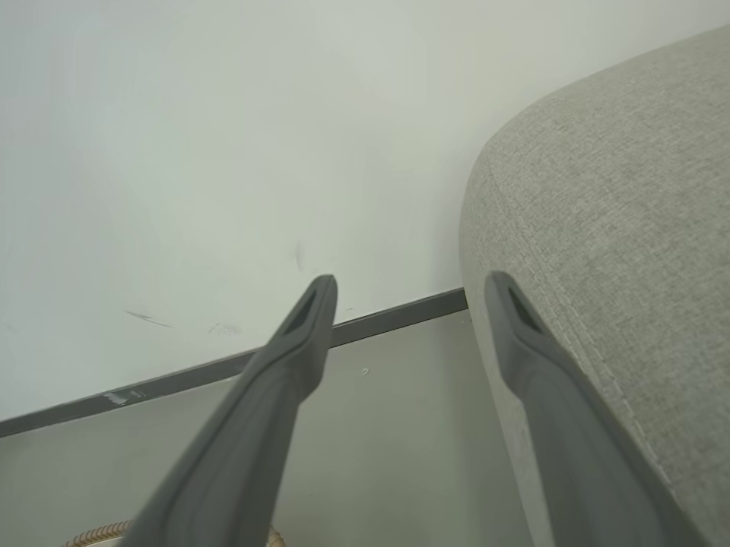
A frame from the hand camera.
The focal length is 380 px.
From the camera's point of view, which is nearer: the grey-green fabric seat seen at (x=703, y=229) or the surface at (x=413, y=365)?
The grey-green fabric seat seen at (x=703, y=229).

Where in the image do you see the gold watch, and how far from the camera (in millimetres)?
Gold watch not visible.

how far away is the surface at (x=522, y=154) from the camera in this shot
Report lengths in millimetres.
215 mm.

